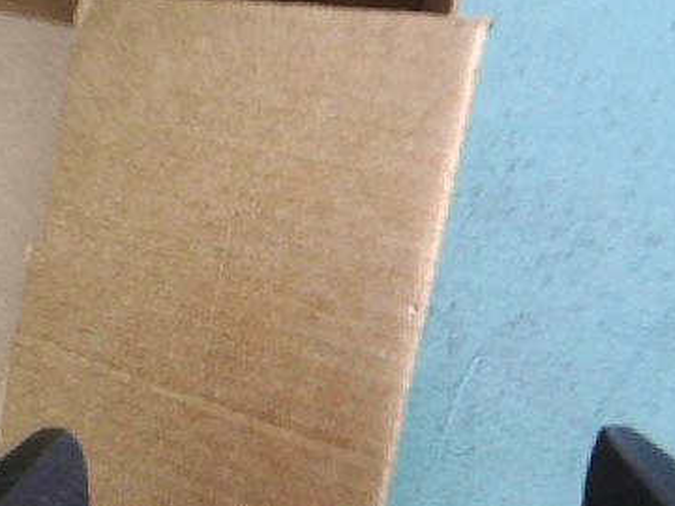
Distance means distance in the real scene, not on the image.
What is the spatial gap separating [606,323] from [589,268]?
18 mm

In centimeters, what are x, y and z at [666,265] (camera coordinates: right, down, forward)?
(10.4, 0.4, 29.5)

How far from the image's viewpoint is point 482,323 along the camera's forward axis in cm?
29.1

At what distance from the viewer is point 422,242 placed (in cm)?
16.8

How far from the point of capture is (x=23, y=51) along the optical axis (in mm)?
288

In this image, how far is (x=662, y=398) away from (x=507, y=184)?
0.270ft

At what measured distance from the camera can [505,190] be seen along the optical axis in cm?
29.4

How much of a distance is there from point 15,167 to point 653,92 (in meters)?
0.202

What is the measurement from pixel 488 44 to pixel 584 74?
32 mm

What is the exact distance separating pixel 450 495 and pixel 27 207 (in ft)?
0.519

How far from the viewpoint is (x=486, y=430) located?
11.38 inches

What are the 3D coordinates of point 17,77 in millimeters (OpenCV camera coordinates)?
(-99, -55, 288)

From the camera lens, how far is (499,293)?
0.959 ft

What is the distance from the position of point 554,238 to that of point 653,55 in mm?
67

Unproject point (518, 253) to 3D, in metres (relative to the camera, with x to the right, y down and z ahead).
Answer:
(0.057, 0.000, 0.293)

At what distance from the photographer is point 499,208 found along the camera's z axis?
0.965 feet

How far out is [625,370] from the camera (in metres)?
0.293

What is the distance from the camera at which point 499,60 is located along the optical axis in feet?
0.974
